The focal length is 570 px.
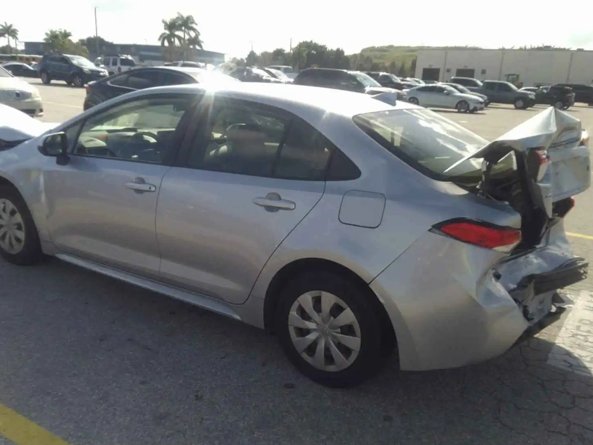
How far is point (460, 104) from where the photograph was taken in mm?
31073

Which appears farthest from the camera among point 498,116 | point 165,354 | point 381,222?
point 498,116

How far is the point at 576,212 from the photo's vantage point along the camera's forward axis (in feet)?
25.4

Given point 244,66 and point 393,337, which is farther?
point 244,66

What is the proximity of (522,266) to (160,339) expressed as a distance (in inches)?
89.9

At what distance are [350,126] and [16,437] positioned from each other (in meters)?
2.34

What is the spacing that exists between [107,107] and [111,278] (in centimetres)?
127

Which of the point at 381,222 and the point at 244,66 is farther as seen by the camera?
the point at 244,66

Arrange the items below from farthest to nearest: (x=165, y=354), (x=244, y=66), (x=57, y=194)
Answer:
(x=244, y=66)
(x=57, y=194)
(x=165, y=354)

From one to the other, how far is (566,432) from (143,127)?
3410mm

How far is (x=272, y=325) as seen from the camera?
3436 mm

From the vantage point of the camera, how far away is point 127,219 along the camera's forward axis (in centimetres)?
388

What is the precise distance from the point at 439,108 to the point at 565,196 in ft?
101

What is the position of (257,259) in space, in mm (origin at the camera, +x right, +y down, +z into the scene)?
(-227, 214, 3296)

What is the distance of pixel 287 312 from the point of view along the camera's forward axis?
10.7ft

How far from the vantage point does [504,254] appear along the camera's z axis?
2839mm

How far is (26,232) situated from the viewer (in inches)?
182

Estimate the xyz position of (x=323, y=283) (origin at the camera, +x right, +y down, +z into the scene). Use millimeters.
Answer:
(148, 332, 3070)

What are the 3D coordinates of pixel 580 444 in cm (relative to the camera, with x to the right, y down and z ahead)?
(142, 111, 283)

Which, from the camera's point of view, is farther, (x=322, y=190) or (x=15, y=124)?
(x=15, y=124)

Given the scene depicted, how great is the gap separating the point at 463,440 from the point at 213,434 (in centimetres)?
126

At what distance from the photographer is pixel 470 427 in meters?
2.95

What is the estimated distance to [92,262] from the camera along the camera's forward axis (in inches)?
167
